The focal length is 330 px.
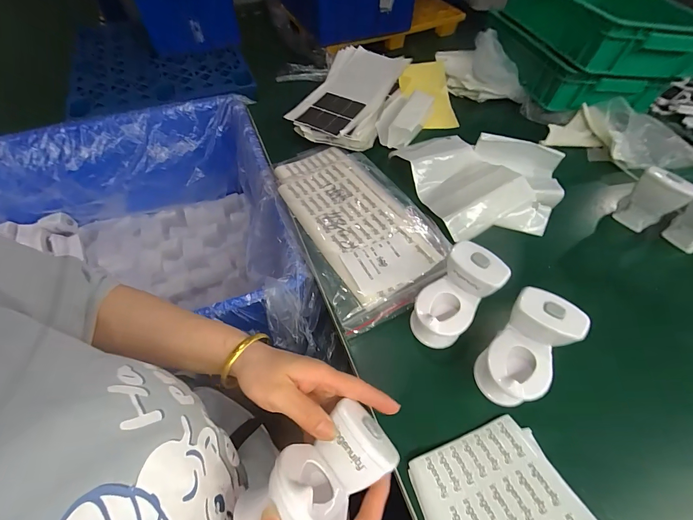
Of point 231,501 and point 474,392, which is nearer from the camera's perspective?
point 231,501

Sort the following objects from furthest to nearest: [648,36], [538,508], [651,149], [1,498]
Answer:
[651,149] → [648,36] → [538,508] → [1,498]

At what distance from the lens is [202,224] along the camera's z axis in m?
0.865

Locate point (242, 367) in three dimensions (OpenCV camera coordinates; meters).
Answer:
(-0.094, 0.097, 0.295)

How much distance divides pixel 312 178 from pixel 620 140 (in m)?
0.555

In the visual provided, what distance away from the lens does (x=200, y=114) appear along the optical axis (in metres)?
0.746

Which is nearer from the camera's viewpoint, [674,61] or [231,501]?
[231,501]

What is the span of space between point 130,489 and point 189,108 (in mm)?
732

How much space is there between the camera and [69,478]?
166 millimetres

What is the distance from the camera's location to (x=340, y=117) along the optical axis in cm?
60.2

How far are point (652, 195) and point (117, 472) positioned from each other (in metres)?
0.663

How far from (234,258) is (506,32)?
736 mm

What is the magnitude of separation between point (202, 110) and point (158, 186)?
0.696ft

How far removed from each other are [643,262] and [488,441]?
1.238ft

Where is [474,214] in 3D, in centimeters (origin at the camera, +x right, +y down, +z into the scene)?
(19.3, -6.8, 48.9)

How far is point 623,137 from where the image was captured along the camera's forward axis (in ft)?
1.912

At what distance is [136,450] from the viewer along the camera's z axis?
201 millimetres

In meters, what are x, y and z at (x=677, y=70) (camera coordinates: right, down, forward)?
(0.565, -0.324, 0.556)

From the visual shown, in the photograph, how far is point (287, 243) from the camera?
495 mm

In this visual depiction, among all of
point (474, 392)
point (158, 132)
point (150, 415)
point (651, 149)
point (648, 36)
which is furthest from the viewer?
point (158, 132)

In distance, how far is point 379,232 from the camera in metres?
0.487

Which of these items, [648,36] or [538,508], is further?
[648,36]

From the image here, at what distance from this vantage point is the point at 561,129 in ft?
1.974
